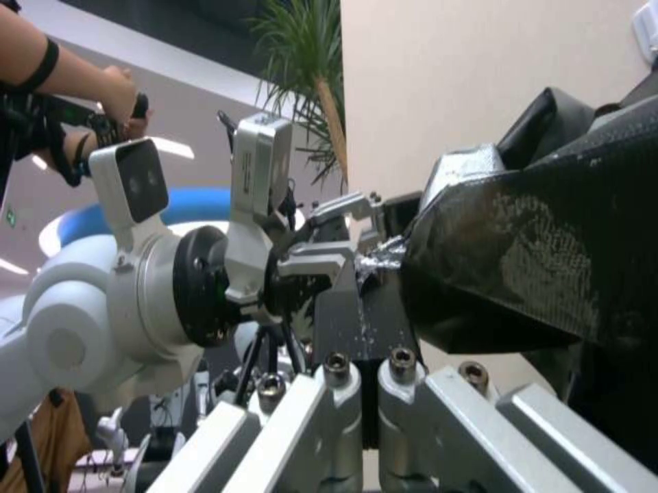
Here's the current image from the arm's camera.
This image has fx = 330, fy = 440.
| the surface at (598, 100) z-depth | 13.1 inches |
